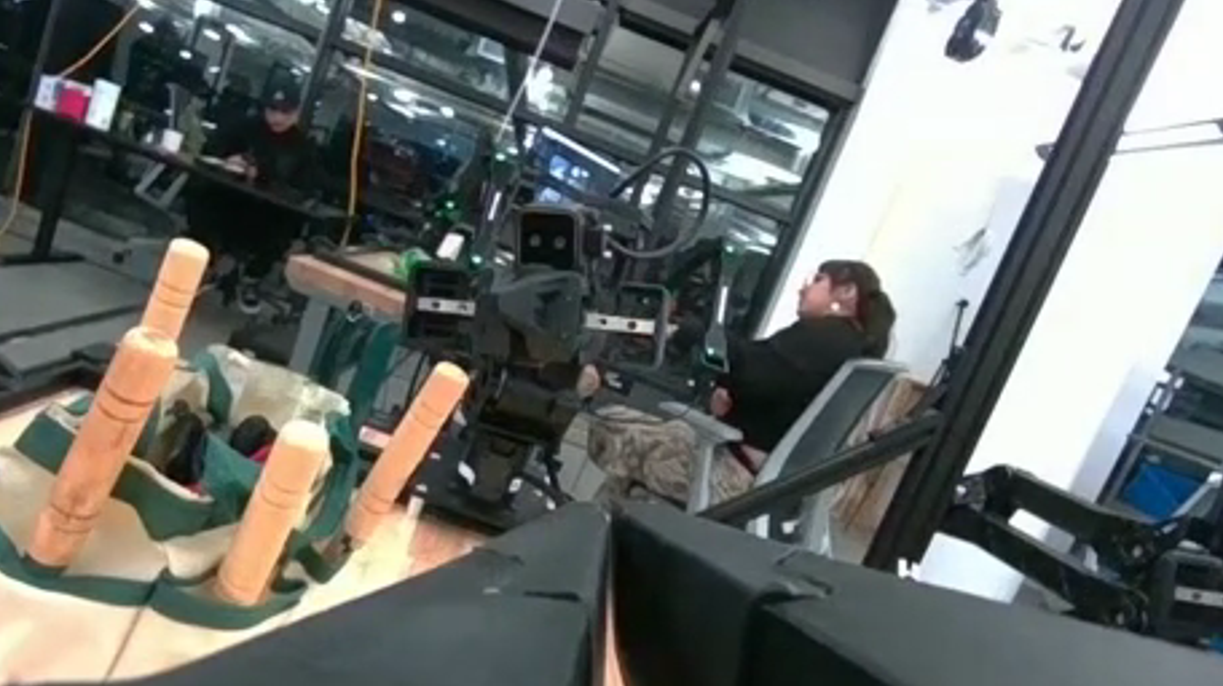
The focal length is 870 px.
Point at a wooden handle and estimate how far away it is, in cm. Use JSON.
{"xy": [143, 360], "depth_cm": 28.9}
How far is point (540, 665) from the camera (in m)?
0.048
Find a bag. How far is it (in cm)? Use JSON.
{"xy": [20, 623], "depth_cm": 30.0}
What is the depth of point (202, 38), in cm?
439.6
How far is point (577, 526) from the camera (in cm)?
8.9
